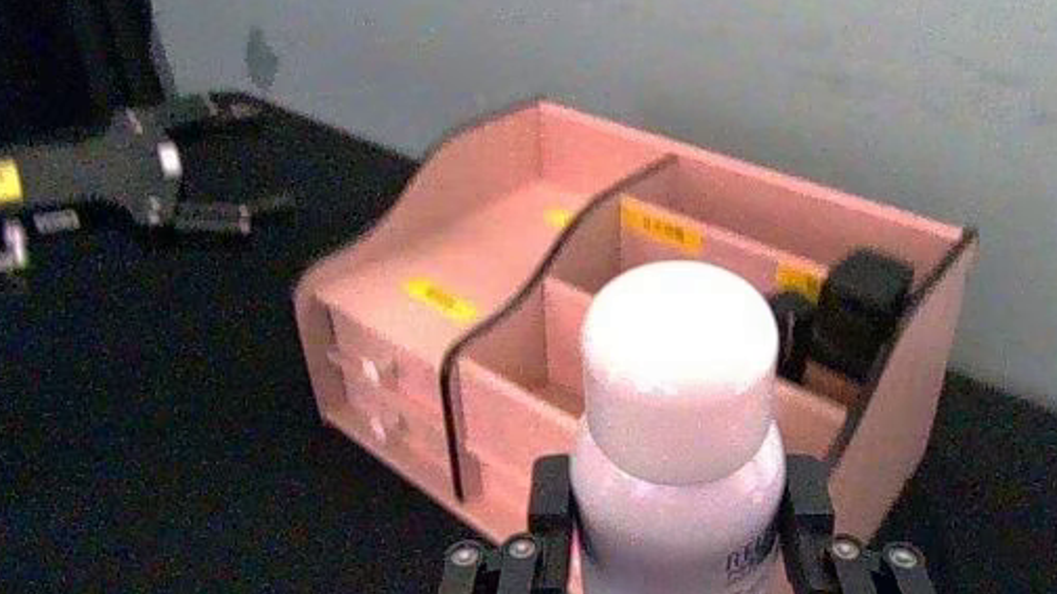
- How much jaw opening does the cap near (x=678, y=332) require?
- Roughly 3.0 cm.
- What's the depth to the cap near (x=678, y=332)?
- Roughly 13.2 cm.
